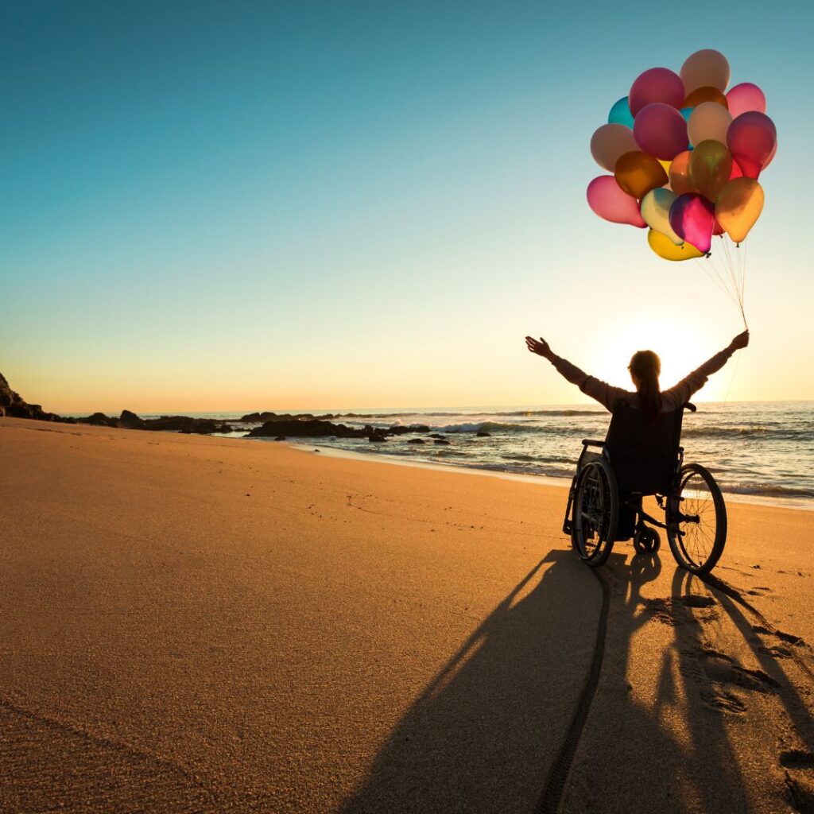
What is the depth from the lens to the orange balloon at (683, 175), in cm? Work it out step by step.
Edge pixels: (679, 153), (683, 194)
Actual span across the view ~ 34.6 cm
Apparent span = sqrt((683 - 679)**2 + (194 - 153)**2) = 41 px
Focal length ~ 520 px
Depth = focal length * actual span / apparent span = 520 * 34.6 / 41 = 438.8 cm
